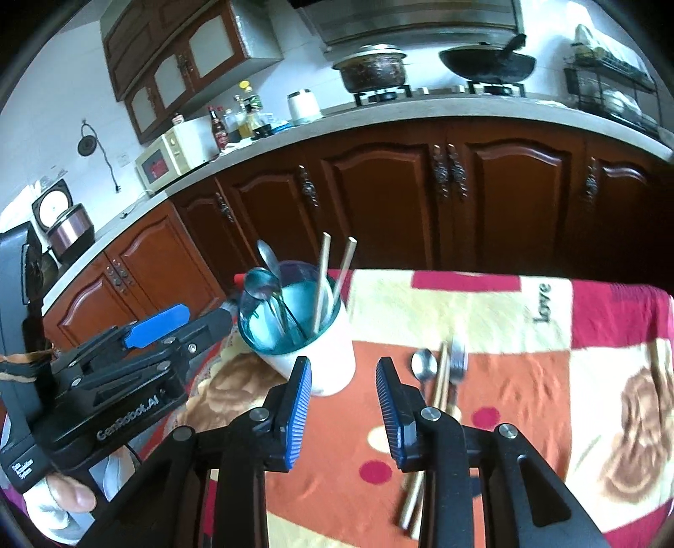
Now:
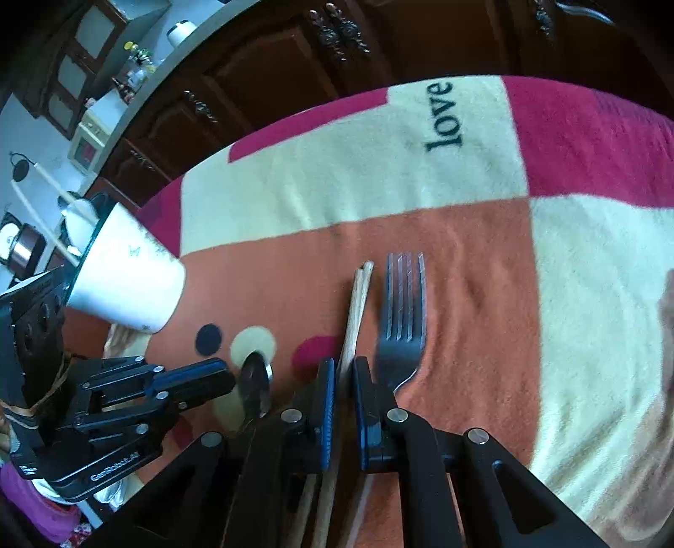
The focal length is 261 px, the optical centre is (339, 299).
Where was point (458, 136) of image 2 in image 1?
[548, 318]
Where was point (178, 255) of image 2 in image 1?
hidden
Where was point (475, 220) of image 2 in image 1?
[547, 359]
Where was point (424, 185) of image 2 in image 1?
[529, 340]
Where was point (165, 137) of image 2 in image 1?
[259, 198]
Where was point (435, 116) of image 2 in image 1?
[540, 304]
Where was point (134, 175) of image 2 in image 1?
[207, 216]
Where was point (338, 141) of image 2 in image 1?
[492, 306]
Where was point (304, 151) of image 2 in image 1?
[471, 304]
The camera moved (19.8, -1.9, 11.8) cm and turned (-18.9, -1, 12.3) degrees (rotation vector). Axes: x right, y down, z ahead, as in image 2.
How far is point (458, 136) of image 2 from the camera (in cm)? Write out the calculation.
Same point in image 1: (548, 318)
Lens distortion: too large to triangulate
Depth by eye ≈ 12.7 cm
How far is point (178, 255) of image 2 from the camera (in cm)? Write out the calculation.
Same point in image 1: hidden, so can't triangulate
Depth by eye ≈ 27.0 cm
